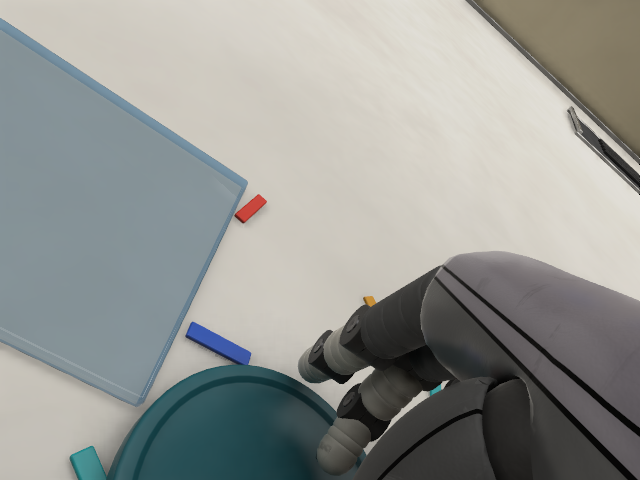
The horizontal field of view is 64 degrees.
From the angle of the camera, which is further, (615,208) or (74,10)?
(615,208)

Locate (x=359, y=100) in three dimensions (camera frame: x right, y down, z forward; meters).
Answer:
(0.036, -0.126, 0.457)

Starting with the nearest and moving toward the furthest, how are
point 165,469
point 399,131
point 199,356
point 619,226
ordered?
point 165,469
point 199,356
point 399,131
point 619,226

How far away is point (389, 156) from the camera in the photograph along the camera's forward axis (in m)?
0.420

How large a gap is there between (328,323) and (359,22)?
476mm

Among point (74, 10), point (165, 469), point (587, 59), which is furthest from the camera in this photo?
point (587, 59)

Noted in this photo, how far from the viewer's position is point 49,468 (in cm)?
14.3

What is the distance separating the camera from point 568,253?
0.546 m

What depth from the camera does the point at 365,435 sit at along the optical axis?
0.175 meters

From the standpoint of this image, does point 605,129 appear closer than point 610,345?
No

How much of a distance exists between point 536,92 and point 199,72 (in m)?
0.983

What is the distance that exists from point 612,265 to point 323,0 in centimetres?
46.9

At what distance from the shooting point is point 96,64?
0.873 feet

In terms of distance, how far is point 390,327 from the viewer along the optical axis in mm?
144

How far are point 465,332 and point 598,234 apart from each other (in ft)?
2.202

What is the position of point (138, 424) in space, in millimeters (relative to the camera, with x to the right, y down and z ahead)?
(-55, 56, 155)

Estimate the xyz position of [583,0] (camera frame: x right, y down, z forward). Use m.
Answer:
(0.667, -0.606, 1.283)

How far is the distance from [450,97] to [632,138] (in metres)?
1.029

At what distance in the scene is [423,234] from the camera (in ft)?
1.214

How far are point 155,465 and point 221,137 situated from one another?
0.190 metres

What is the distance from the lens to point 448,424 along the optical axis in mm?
74

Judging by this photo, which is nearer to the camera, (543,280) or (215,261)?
(543,280)

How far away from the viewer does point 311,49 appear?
1.521 feet
